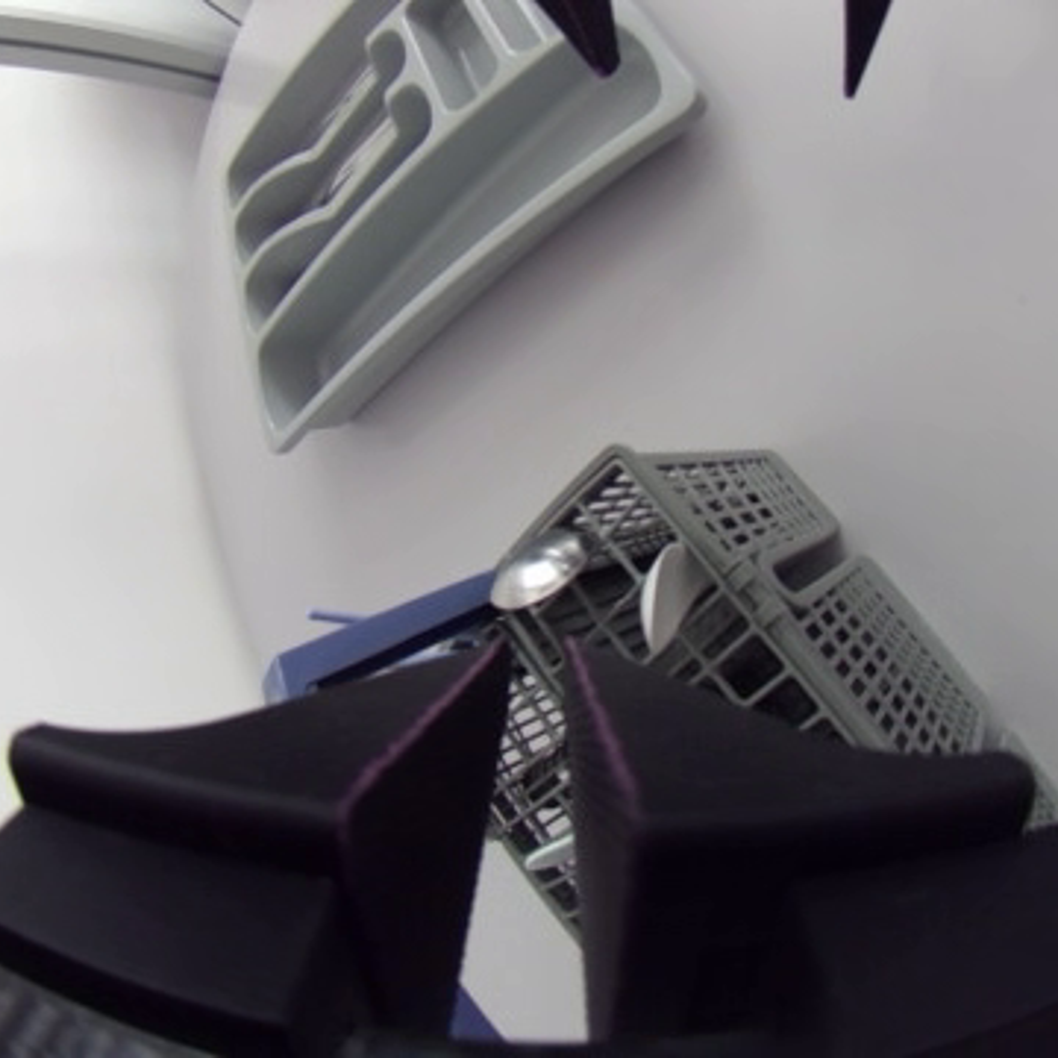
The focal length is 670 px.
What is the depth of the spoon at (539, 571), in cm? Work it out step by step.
True size: about 2.9 cm
Edges: (494, 605), (579, 543)
Apparent size = sqrt((579 - 494)^2 + (605 - 543)^2) = 105 px
Depth = focal length * true size / apparent size = 670 * 2.9 / 105 = 18.5 cm
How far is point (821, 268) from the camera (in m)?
0.258
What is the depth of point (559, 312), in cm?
34.6
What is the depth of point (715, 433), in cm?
29.5
